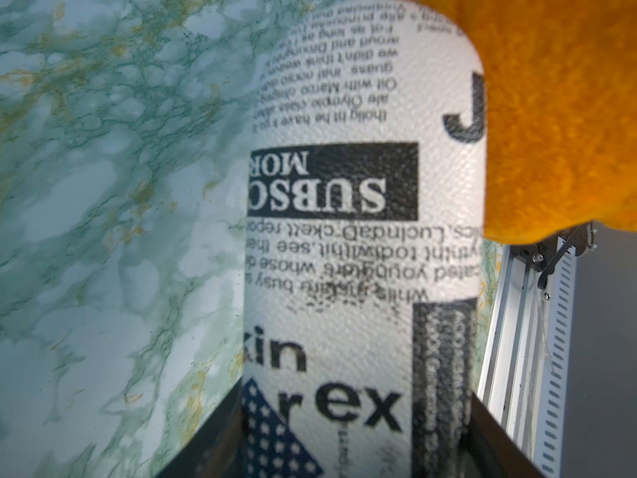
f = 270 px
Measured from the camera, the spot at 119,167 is 29 centimeters away.
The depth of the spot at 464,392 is 7 centimeters.
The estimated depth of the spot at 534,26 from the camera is 6 centimeters.
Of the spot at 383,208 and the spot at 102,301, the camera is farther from the spot at 102,301.
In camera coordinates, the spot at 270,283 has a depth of 7 centimeters.
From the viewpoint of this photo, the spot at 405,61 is 6 centimeters away.
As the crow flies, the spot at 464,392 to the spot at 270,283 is 6 centimeters.
